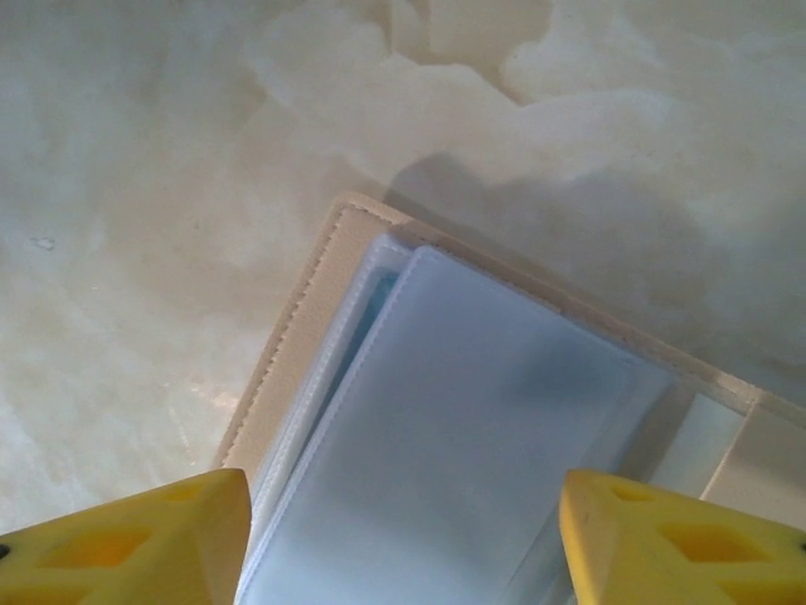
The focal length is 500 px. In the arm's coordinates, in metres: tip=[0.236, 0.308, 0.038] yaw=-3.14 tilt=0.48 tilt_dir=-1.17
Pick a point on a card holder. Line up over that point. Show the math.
Card holder: at (466, 429)
Spot straight below the gripper: (421, 466)
Offset right in the image ≈ 0.010 m
Offset up in the image ≈ 0.008 m
Image right, in the arm's axes = (cos(yaw), sin(yaw)) = (cos(-3.14), sin(-3.14)) = (-1.000, -0.002)
Image up, in the arm's axes = (-sin(yaw), cos(yaw)) = (0.002, -1.000)
Move = offset right × image right + offset up × image up = 0.010 × (-1.000, -0.002) + 0.008 × (0.002, -1.000) = (-0.010, -0.008) m
Target = tip + move = (0.236, 0.308) + (-0.010, -0.008) = (0.226, 0.300) m
Length of the move = √((-0.010)² + (-0.008)²) = 0.013 m
Already lined up (within 0.02 m)? 0.013 < 0.02, so yes
